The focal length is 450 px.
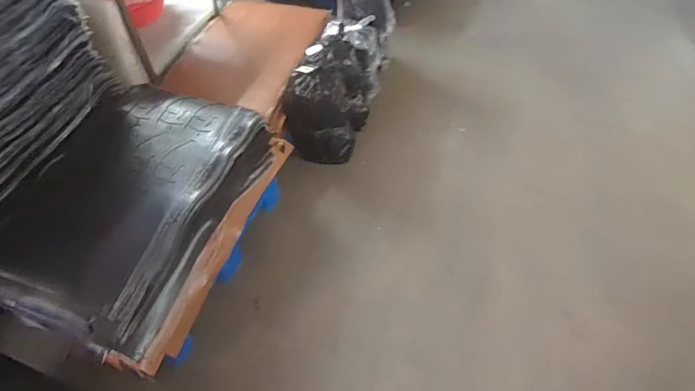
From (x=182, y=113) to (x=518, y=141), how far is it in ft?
5.492

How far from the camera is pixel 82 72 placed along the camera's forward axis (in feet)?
5.460

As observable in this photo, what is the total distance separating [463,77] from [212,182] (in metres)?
1.730

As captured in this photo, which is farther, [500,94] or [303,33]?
[500,94]

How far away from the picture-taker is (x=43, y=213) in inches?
63.18

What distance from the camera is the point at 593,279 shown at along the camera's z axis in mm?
1960

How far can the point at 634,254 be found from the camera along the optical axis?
200.0cm

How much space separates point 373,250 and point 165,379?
0.872 metres

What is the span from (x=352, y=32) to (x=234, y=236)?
1118mm

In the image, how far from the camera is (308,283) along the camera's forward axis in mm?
1763

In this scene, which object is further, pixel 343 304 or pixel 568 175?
pixel 568 175

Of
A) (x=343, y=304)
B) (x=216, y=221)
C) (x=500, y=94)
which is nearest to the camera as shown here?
(x=216, y=221)

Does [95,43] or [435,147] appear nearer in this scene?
[95,43]

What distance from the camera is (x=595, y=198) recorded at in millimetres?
2251

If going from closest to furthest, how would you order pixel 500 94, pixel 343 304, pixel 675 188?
pixel 343 304 → pixel 675 188 → pixel 500 94

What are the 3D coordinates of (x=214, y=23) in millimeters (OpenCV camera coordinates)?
(-706, -912, 2316)

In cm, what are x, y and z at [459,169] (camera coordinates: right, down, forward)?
(57.2, -13.6, 232.0)

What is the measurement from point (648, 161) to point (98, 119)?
102.03 inches

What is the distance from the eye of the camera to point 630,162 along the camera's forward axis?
2339mm

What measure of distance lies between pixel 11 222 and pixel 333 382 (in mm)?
1259

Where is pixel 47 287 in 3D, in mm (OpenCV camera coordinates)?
(-915, 278, 1344)

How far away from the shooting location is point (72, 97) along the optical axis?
5.472 ft

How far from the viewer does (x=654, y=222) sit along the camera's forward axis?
2.120 meters
